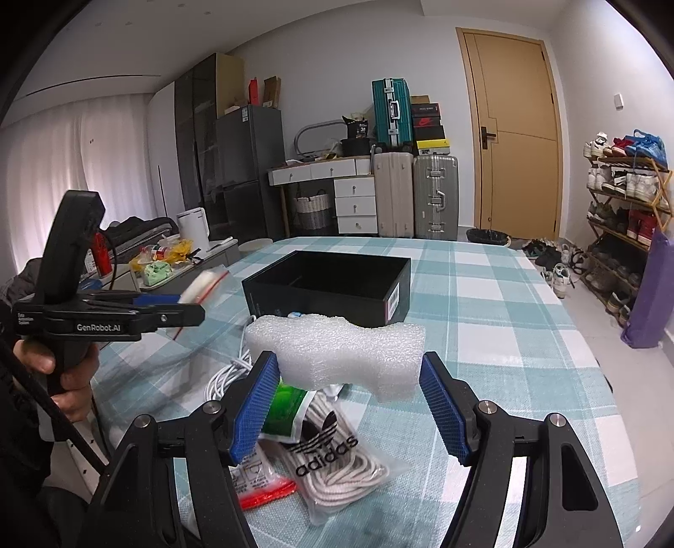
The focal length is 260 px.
> hey which is further back, the spot at pixel <381, 229> or the spot at pixel <383, 444>
Return JSON.
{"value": "spot at pixel <381, 229>"}
> From the camera, how far is the spot at pixel <554, 174>? I need it in cm. Return JSON.
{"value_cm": 168}
> Quick one: depth of the spot at pixel <244, 84>? I need it in cm. Return JSON.
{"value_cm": 209}
> closer to camera: the spot at pixel <467, 100> or the spot at pixel <263, 362>? Return JSON.
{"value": "spot at pixel <263, 362>"}
> Looking at this photo, what's the depth of the spot at pixel <325, 224>? I need it in cm. Return JSON.
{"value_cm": 226}
